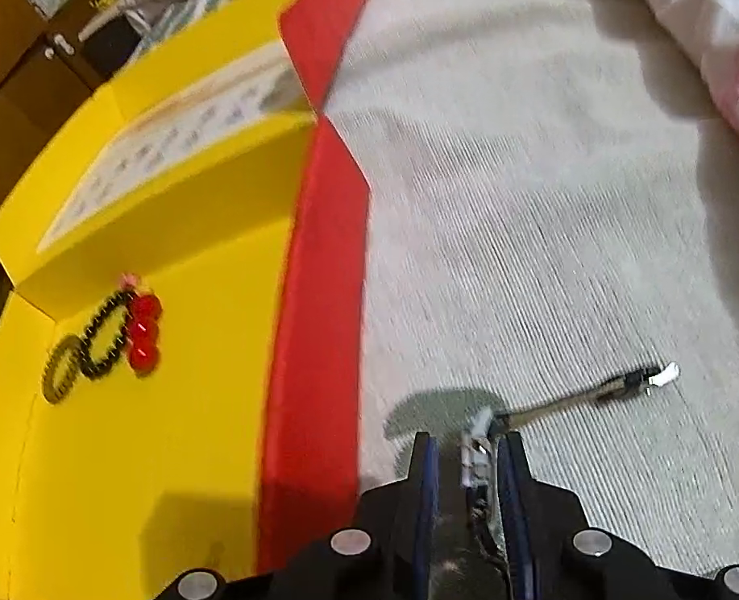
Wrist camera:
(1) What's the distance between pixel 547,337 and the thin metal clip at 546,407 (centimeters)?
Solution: 2.9 centimeters
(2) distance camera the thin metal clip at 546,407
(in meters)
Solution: 0.167 meters
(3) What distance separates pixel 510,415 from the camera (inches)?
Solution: 6.8 inches
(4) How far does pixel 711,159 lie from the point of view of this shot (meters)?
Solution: 0.176 meters
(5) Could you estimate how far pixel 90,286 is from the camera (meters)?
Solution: 0.345 meters
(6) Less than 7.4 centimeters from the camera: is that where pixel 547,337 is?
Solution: no
